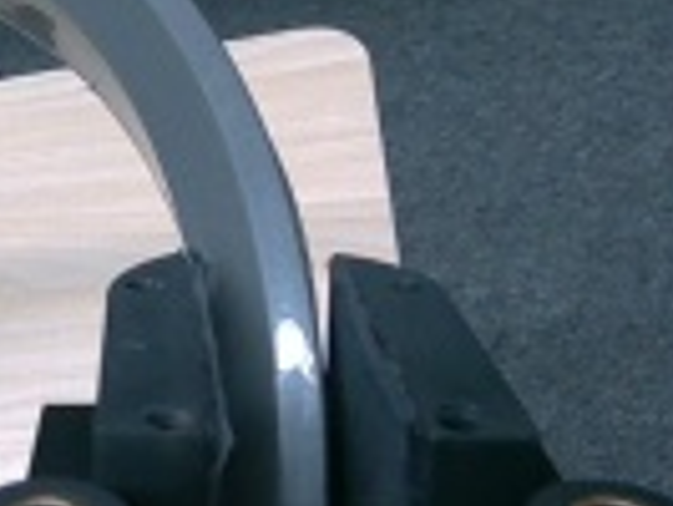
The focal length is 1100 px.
Camera-to-point at (392, 123) range? -> About 1.3 m.
Tell me the distance between the point at (392, 123) and the point at (2, 356). -> Close to 1.0 m.
From the point at (407, 63), how far is the point at (260, 270)? -> 1.3 m or so.
